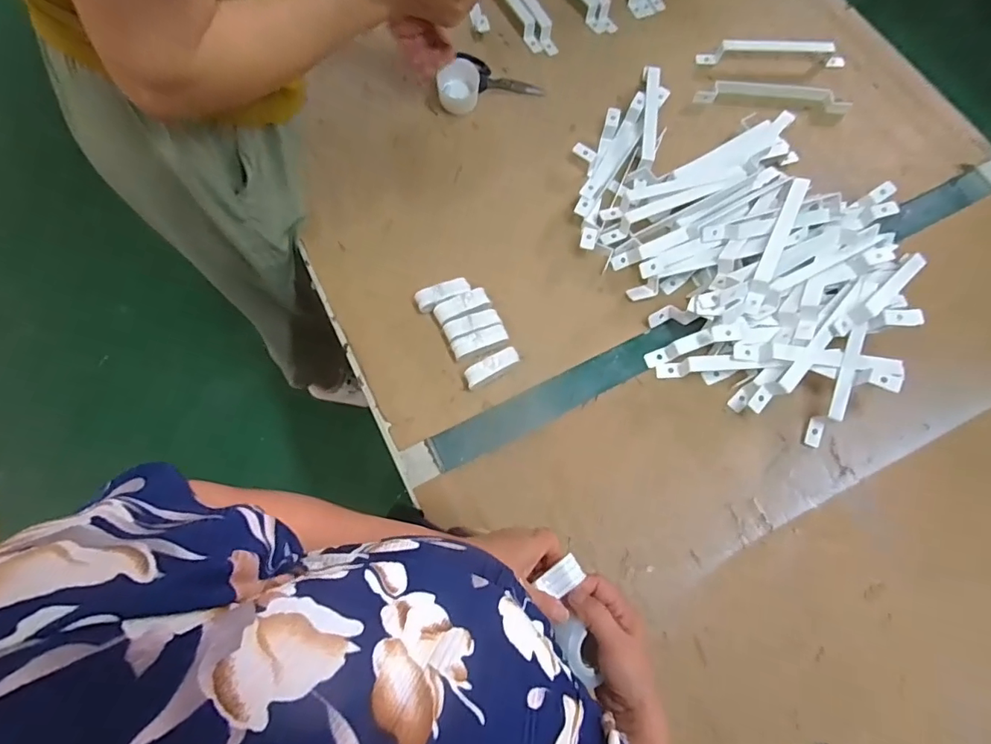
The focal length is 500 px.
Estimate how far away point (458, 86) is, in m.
0.768
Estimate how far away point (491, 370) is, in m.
0.650
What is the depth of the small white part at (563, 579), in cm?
43.6
